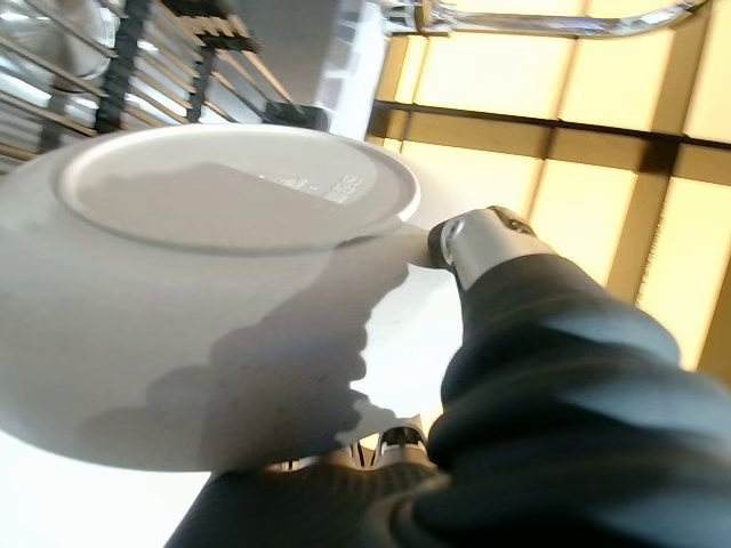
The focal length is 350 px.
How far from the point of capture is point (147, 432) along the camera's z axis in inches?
3.26

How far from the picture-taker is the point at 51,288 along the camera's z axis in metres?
0.092

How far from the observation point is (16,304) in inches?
3.56

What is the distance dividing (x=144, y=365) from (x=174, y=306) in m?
0.016

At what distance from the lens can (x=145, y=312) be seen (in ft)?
0.295

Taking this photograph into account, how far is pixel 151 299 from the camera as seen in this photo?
92 millimetres

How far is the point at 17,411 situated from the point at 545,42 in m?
0.667

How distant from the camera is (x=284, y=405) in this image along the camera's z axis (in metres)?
0.089

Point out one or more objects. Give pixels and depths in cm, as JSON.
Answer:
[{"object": "plate", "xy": [195, 287], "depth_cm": 9.5}]

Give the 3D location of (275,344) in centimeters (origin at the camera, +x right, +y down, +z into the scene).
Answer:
(-2.3, 1.7, 9.2)

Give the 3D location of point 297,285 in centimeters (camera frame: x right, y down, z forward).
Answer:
(-1.9, 0.2, 10.0)

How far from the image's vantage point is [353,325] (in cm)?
9.8

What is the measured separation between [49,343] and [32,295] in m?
0.015

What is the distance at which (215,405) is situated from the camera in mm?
85

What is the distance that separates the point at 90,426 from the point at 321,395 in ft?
0.178
